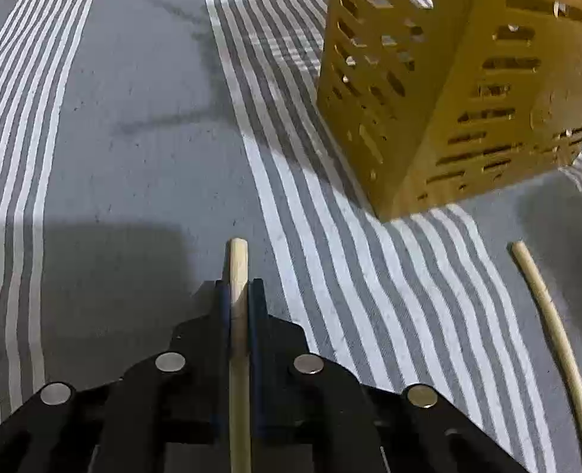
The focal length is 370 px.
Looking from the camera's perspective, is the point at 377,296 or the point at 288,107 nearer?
the point at 377,296

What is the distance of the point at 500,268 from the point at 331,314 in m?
0.076

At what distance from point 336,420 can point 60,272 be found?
0.113m

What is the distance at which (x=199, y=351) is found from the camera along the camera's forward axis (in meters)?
0.080

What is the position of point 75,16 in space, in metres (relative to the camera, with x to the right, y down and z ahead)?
(-0.159, -0.166, 0.206)

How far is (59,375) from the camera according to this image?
0.334 ft

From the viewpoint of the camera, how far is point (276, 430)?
63mm

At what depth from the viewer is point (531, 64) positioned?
0.293 ft

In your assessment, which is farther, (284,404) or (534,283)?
(534,283)

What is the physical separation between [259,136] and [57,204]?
3.72 inches

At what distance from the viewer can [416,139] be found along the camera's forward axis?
0.352 feet

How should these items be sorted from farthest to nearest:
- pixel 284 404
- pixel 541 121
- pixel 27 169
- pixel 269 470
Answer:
pixel 27 169, pixel 541 121, pixel 269 470, pixel 284 404

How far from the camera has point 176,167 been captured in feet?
0.484

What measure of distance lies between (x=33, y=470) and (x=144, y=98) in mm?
170

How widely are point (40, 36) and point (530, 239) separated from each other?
0.331 m

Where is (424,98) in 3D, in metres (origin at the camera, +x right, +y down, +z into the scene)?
(0.040, -0.039, 0.097)

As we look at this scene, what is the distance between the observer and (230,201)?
0.466 feet

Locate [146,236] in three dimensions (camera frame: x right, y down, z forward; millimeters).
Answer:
(-54, 1, 131)

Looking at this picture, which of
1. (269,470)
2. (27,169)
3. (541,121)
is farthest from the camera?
(27,169)

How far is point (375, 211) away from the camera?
0.146 metres

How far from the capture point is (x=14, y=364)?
100 millimetres

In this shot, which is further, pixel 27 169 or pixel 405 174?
pixel 27 169

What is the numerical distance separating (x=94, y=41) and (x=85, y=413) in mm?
225
